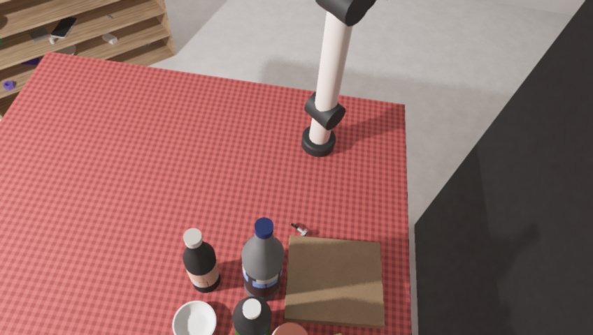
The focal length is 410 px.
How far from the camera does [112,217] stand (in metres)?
0.941

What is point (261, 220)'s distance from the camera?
638 millimetres

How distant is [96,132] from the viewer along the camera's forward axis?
106.4cm

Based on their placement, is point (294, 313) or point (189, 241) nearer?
point (189, 241)

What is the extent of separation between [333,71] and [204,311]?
0.557 meters

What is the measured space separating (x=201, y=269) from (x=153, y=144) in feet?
1.444

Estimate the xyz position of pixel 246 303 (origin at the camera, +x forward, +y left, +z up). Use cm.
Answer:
(68.1, 8.3, -22.6)

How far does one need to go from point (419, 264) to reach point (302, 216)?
92.7 centimetres

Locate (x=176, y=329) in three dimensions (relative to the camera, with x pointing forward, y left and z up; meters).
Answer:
(0.810, 0.237, -0.319)

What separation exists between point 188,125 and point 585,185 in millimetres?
917

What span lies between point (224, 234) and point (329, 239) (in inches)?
9.50

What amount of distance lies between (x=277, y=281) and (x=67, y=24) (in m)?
1.801

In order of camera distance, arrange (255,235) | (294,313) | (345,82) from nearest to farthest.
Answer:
(255,235), (294,313), (345,82)

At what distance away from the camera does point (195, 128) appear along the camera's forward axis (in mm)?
1097

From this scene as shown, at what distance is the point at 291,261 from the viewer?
888mm

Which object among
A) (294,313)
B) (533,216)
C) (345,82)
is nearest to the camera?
(294,313)

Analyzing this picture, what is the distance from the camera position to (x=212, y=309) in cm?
83.0

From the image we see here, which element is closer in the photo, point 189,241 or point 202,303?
point 189,241

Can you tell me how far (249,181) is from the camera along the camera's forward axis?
1.023 meters

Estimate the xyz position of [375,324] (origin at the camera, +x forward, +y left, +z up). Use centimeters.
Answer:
(83.1, -16.1, -31.8)

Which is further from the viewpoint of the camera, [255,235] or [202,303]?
[202,303]

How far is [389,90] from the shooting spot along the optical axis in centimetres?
230.3

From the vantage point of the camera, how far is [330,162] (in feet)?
3.522
